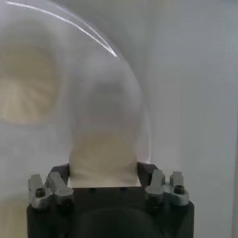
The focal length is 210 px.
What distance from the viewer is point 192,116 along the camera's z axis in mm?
316

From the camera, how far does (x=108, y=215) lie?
136 millimetres

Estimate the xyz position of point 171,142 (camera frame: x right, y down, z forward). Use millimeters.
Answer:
(72, 33, 305)

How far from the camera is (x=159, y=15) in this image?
0.288m

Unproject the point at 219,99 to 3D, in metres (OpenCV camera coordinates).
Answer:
(0.148, -0.029, 0.332)

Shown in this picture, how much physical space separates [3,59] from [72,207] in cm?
16.1

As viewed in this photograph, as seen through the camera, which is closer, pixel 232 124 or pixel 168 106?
pixel 168 106

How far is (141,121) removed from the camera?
0.873ft

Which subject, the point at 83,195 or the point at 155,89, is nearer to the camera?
the point at 83,195

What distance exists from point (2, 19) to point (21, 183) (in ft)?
0.578

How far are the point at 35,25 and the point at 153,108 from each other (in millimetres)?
175

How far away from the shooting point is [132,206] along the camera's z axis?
14.9 centimetres

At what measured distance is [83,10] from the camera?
0.250m

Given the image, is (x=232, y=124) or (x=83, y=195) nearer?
(x=83, y=195)

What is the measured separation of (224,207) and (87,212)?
29.1 centimetres

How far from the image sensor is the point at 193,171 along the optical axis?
12.69 inches

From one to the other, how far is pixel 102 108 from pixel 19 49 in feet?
0.368

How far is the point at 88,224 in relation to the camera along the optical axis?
12.7 centimetres

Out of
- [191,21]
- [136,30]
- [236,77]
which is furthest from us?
[236,77]

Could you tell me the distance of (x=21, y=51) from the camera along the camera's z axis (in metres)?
0.212

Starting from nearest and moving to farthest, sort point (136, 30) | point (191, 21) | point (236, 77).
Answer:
1. point (136, 30)
2. point (191, 21)
3. point (236, 77)

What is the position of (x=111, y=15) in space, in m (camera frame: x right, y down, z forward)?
(-0.010, -0.127, 0.263)

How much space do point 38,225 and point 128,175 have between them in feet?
0.375
